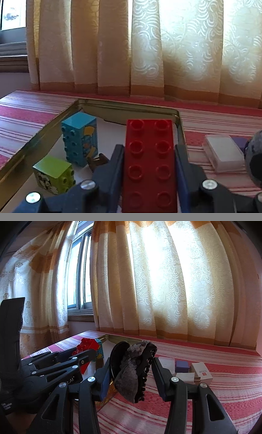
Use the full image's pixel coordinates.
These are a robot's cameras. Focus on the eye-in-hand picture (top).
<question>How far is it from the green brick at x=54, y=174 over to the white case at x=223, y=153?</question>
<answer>about 23.3 cm</answer>
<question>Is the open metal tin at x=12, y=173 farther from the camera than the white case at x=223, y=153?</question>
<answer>no</answer>
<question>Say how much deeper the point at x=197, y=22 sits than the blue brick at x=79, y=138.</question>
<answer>about 18.8 cm</answer>
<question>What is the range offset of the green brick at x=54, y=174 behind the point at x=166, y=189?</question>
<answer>about 8.4 cm</answer>
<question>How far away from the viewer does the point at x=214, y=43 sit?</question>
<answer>about 41.4 cm</answer>
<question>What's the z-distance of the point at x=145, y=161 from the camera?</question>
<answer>about 10.3 cm</answer>
